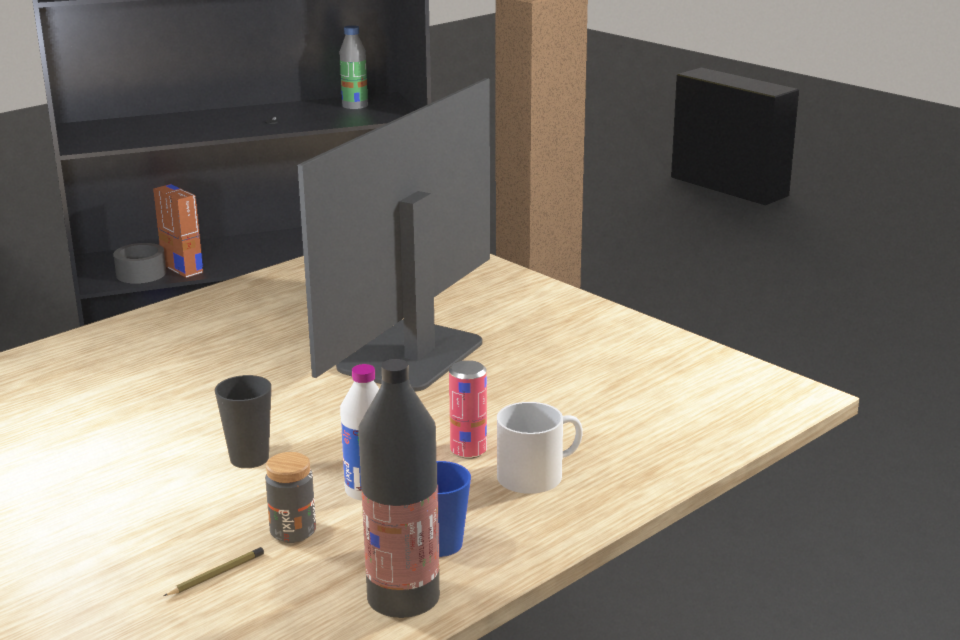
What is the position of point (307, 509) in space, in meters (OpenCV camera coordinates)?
(-0.220, 0.241, 1.703)

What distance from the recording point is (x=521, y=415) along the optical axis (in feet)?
6.133

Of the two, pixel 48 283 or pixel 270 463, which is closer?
pixel 270 463

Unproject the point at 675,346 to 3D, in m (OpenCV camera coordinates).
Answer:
(0.327, 0.044, 2.236)

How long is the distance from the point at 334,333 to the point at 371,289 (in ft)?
0.350

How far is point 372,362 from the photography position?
216.7cm

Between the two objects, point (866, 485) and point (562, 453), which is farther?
point (866, 485)

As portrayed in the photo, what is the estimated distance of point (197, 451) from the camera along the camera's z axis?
1931 millimetres

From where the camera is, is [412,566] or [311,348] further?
[311,348]

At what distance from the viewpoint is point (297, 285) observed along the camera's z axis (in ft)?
8.146

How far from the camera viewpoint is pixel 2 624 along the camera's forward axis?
1.569m

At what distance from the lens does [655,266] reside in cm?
423.2

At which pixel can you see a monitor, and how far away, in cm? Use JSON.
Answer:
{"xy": [397, 237], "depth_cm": 208.9}

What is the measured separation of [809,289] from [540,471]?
244.6 cm

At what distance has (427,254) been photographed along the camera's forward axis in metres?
2.129

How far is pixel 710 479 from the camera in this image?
1.852 meters

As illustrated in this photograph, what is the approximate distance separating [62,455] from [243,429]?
0.285 meters

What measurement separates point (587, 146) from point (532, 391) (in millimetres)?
3410

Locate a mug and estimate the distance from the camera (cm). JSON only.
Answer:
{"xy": [532, 452], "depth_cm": 179.5}
